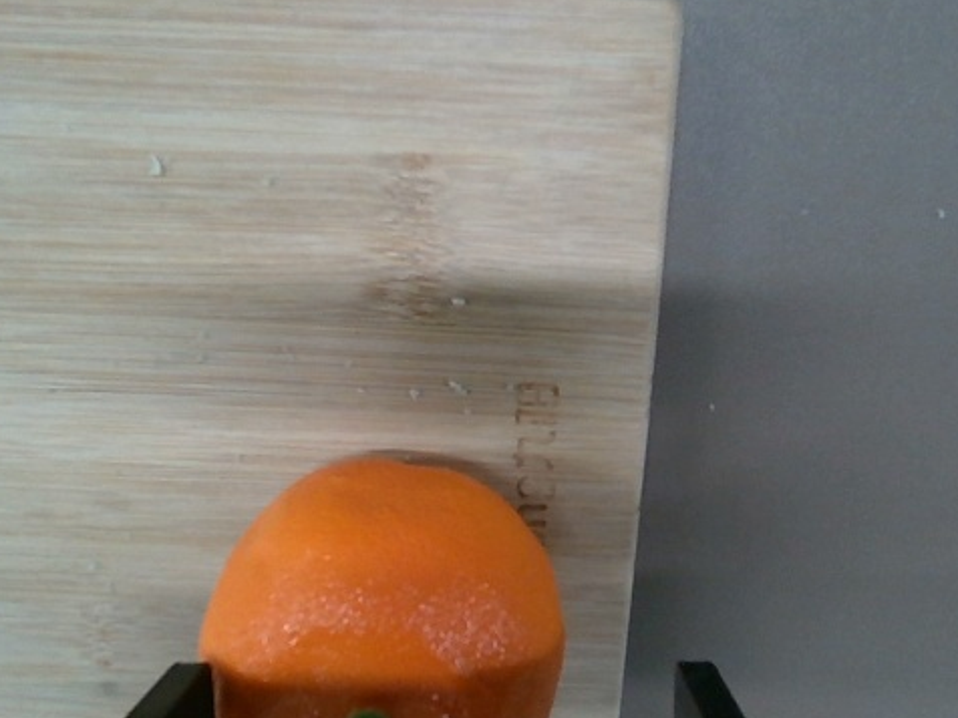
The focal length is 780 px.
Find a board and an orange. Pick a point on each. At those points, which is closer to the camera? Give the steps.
Board: at (200, 236), depth ≈ 17.0 cm
Orange: at (383, 642), depth ≈ 13.7 cm
Comparison: 13.7 < 17.0
Closer: orange
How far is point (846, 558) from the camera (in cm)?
20.4
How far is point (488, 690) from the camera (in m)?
0.14
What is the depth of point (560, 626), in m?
0.16
